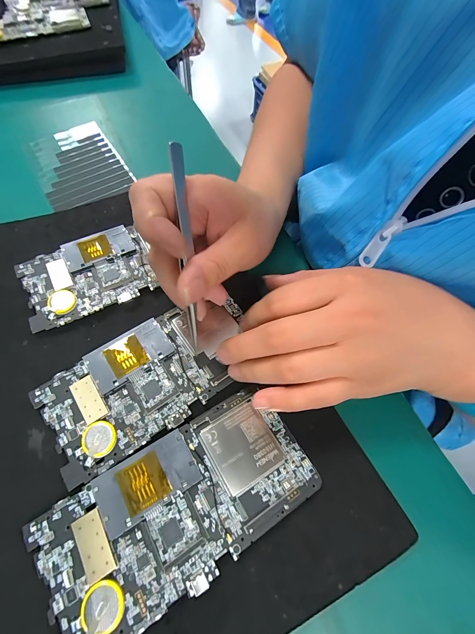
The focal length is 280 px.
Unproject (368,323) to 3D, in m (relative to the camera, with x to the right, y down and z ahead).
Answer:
(0.064, 0.003, 0.148)

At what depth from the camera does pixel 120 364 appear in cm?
19.1

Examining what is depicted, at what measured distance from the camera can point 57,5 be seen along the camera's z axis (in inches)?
15.87

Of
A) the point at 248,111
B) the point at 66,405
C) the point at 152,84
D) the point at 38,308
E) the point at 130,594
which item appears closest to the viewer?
the point at 130,594

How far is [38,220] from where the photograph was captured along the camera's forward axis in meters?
0.255

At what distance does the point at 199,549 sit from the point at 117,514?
48 mm

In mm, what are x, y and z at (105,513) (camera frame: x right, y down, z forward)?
(-73, 108, 151)

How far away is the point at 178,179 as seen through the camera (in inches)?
5.79

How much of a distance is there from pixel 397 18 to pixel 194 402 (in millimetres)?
255

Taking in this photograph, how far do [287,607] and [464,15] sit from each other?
1.026 feet

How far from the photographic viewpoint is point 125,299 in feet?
0.715

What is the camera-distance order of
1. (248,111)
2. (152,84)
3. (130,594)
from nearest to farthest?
1. (130,594)
2. (152,84)
3. (248,111)

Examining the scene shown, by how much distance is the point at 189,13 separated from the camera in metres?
0.891

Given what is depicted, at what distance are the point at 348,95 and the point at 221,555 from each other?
0.996 ft

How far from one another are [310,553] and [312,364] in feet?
0.353

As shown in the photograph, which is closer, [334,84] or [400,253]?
[400,253]

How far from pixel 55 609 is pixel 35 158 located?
433 millimetres

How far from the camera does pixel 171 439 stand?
173 millimetres

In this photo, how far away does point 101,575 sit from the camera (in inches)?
5.43

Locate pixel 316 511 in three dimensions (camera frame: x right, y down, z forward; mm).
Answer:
(46, 115, 173)

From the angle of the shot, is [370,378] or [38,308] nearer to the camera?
[370,378]

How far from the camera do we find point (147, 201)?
0.463 feet

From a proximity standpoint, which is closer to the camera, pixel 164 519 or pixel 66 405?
pixel 164 519
